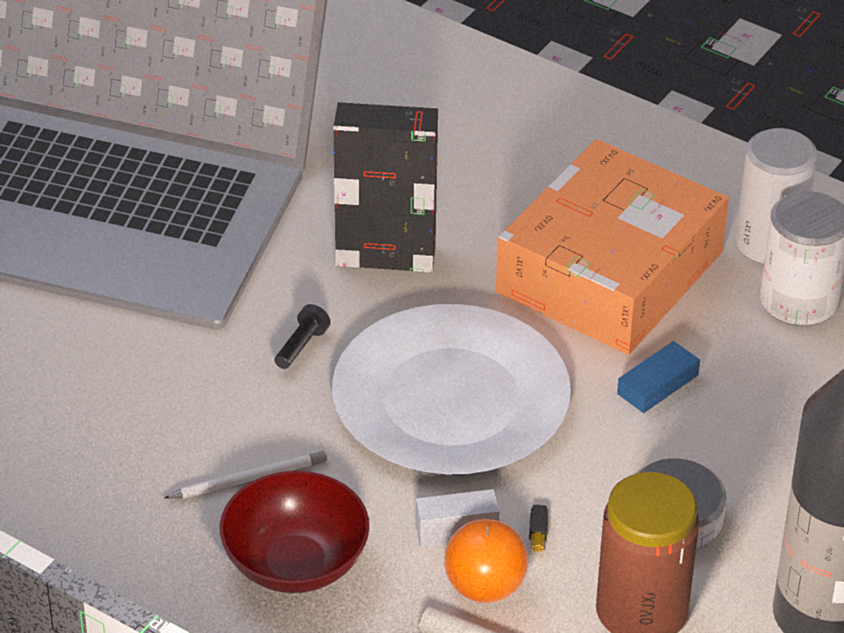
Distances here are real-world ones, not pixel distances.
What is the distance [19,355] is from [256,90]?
0.37m

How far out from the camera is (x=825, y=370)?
8.272ft

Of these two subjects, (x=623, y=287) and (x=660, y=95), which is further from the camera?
(x=660, y=95)

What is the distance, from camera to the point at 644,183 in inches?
102.27

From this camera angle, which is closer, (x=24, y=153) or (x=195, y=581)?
(x=195, y=581)

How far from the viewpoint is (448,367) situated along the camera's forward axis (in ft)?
8.24

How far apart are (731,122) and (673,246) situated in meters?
1.63

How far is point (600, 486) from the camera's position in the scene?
2.41m

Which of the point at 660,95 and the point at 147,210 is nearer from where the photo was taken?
the point at 147,210

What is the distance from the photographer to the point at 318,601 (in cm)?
231.6

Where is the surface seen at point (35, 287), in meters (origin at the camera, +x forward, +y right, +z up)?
(2.584, -0.365, 0.028)

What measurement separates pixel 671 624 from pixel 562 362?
32.3 centimetres

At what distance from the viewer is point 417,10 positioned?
9.523 ft

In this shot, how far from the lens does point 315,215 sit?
266.7 cm

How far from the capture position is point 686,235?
8.352 feet

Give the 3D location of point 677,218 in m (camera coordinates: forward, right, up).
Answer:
(2.562, 0.239, 0.092)

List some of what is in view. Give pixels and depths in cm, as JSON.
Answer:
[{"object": "box", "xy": [611, 245], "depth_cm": 253.4}, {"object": "block", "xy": [452, 514], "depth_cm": 234.1}]

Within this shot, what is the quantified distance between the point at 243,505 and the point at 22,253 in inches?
16.03
